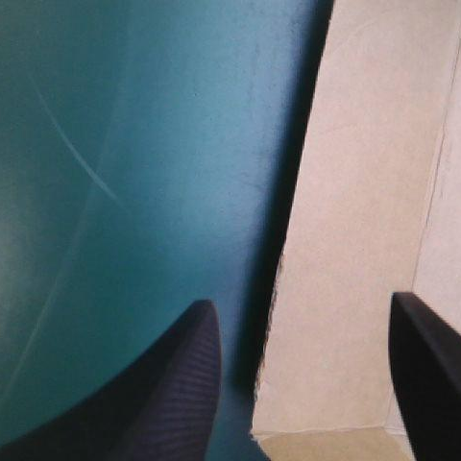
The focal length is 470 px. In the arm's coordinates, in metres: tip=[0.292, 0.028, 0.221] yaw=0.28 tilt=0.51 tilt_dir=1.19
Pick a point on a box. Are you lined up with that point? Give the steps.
Box: at (370, 241)
Going straight down, the gripper lands at: (214, 274)
Error right in the picture ≈ 0.096 m
Error up in the picture ≈ 0.014 m
Picture right, in the arm's axes = (cos(yaw), sin(yaw)) = (cos(0.28), sin(0.28)) = (0.961, 0.276)
Picture up, in the arm's axes = (-sin(yaw), cos(yaw)) = (-0.276, 0.961)
Move = error right · picture right + error up · picture up = 0.096 · (0.961, 0.276) + 0.014 · (-0.276, 0.961) = (0.088, 0.040) m
New position = tip + move = (0.292, 0.028) + (0.088, 0.040) = (0.380, 0.068) m
Distance to move = √(0.088² + 0.040²) = 0.097 m
Lined up (within 0.02 m)? 0.097 ≥ 0.02, so no
